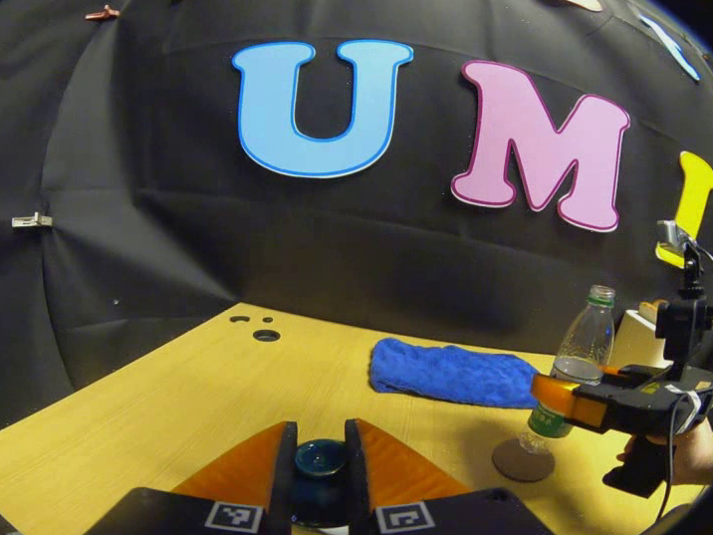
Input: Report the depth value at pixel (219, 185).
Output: 587 millimetres
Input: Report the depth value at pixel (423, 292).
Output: 620 millimetres
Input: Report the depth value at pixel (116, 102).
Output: 502 millimetres
